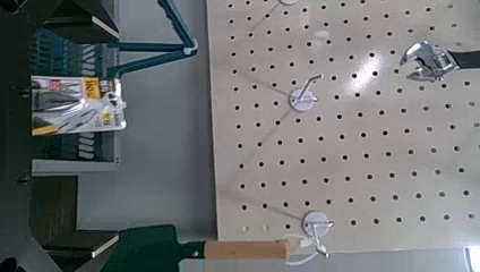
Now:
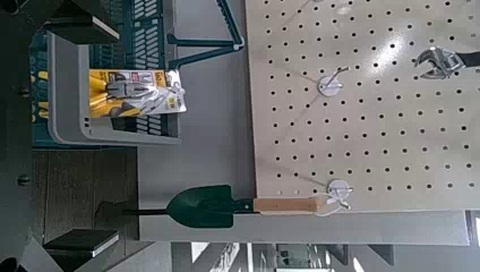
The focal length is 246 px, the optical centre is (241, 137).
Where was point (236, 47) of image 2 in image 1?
[187, 51]
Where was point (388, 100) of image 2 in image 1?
[370, 116]
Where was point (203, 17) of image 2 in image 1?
[161, 22]
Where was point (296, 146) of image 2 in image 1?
[264, 171]
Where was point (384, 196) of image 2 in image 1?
[370, 232]
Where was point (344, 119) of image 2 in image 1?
[321, 138]
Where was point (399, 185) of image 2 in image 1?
[387, 218]
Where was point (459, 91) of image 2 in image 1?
[447, 105]
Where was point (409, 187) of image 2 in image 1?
[399, 220]
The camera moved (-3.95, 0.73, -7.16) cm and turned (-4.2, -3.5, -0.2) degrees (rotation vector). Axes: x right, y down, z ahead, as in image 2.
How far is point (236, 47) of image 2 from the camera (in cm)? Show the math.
In image 1: (187, 51)
Lens distortion: small
Corrected for the turn = (187, 51) rotated by (4.2, 3.5, 0.2) degrees = (202, 31)
Parallax in x = 202 - 236 = -34 px
Pixels from centre = 202 - 241 = -39 px
Depth = (focal length * move right - pixels from centre * move ahead) / parallax = (246 * (-3.95) - (-39) * (-7.16)) / (-34) = (-971.7 - 279.24) / (-34) = -1250.94 / (-34) = 36.8 cm
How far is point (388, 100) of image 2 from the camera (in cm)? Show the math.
In image 1: (370, 116)
Lens distortion: small
Corrected for the turn = (370, 116) rotated by (4.2, 3.5, 0.2) degrees = (391, 97)
Parallax in x = 391 - 388 = 3 px, too small to triangulate
Estimated depth ≈ 39.7 cm
